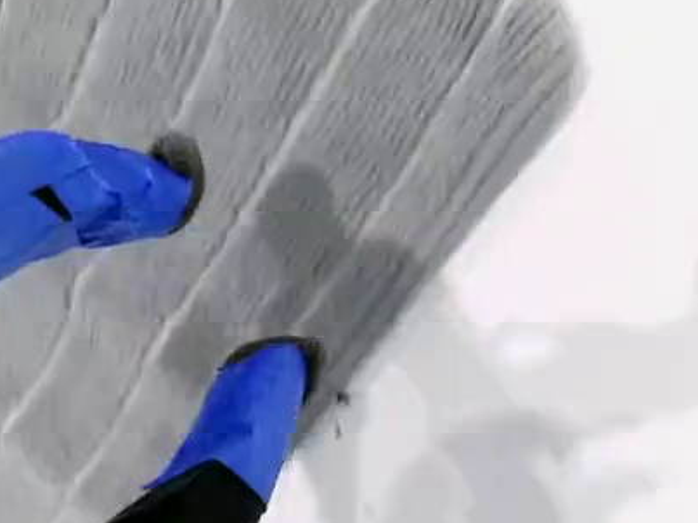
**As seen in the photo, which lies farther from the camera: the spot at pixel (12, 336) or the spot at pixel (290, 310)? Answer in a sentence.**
I'd go with the spot at pixel (12, 336).

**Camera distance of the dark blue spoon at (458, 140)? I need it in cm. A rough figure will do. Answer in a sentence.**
I can't see the dark blue spoon here.

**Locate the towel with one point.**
(319, 44)

